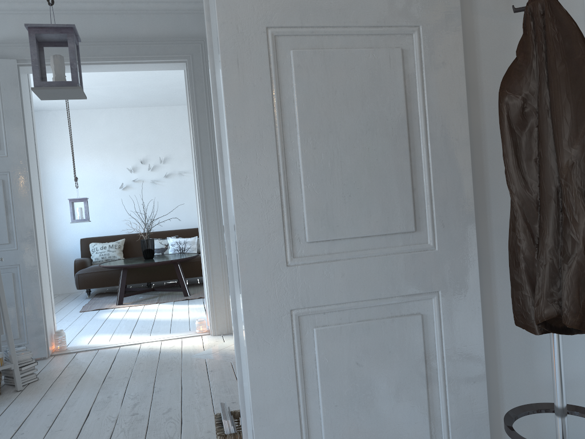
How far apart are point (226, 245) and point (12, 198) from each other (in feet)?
9.90

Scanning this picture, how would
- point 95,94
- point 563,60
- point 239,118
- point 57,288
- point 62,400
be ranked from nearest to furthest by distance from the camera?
point 563,60 < point 239,118 < point 62,400 < point 95,94 < point 57,288

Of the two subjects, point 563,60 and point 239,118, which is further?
point 239,118

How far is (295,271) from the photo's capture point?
130 cm

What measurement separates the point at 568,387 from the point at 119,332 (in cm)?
404

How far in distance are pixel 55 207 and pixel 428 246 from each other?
7552 mm

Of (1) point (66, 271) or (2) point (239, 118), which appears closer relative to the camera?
(2) point (239, 118)

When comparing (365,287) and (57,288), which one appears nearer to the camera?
(365,287)

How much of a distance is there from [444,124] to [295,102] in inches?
16.4

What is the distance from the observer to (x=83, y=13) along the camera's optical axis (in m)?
4.08

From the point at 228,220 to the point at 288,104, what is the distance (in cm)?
48

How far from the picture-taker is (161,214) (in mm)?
8099

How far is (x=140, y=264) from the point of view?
243 inches

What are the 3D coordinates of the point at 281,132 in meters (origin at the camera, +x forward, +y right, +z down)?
(1.29, -0.03, -0.24)

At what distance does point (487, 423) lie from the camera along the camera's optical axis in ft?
4.69

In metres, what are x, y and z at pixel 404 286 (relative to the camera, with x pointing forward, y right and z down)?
(1.37, 0.30, 0.15)

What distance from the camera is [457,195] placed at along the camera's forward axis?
4.57 feet

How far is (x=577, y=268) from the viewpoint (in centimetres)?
101

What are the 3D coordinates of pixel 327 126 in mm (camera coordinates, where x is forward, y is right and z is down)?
(1311, 91, -266)

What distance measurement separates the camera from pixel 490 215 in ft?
4.96

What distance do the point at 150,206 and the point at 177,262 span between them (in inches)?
77.6

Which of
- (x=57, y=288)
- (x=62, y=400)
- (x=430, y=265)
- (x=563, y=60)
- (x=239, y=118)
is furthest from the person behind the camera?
(x=57, y=288)

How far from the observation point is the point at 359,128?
1.33m
